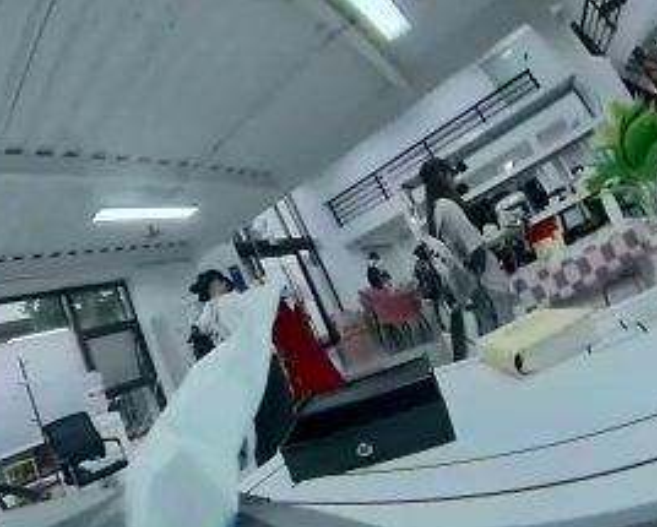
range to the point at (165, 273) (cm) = 502.9
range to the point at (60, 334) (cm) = 362.0
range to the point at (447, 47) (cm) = 390.2
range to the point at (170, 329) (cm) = 446.2
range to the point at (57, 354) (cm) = 350.2
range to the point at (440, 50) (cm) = 390.2
